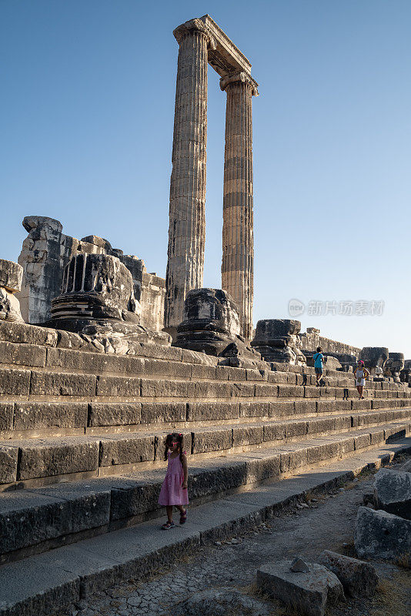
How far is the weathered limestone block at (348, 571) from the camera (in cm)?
275.8
